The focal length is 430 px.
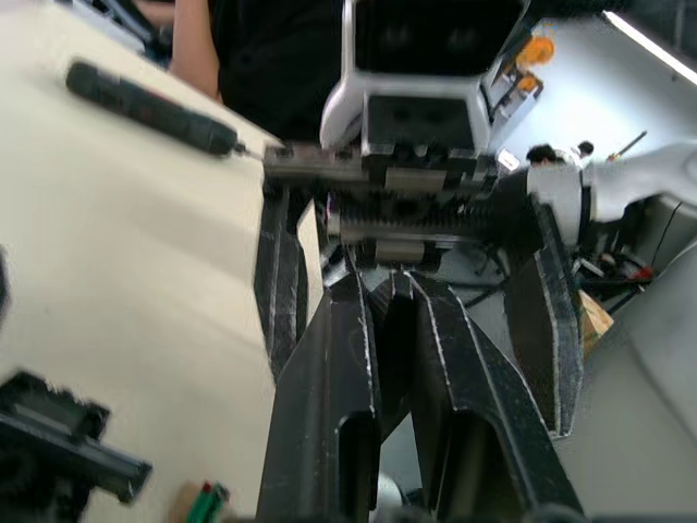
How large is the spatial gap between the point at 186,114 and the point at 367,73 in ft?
1.348

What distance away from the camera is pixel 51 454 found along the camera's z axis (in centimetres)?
13.8

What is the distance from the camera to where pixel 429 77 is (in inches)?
5.13

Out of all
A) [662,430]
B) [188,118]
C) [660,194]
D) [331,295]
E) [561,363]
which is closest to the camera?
[331,295]

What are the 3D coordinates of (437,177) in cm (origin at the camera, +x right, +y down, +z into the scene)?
(2.7, -2.5, 12.8)

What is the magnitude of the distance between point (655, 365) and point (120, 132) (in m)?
0.477

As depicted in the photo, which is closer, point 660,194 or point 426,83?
point 426,83

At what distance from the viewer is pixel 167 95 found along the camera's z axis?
56.1cm

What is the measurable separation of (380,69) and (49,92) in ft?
1.362

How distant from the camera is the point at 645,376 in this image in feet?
0.736

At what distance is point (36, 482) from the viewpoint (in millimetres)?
134

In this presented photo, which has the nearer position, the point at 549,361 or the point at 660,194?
the point at 549,361

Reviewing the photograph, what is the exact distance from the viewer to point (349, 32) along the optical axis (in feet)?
0.398

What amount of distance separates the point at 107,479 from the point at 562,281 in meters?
0.159

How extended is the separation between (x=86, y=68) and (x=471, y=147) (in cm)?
45.0

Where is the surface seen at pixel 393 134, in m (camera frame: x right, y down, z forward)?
(0.013, -0.037, 0.125)

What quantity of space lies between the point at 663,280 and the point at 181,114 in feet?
1.534

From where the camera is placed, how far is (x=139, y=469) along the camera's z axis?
0.494 ft

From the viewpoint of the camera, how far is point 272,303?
4.85 inches

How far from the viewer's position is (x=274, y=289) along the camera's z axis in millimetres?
126

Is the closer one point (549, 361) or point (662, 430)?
point (549, 361)

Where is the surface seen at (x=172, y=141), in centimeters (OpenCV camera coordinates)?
(-19.7, -13.3, 47.7)

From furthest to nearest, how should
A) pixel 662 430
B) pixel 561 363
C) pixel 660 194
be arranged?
pixel 660 194 → pixel 662 430 → pixel 561 363
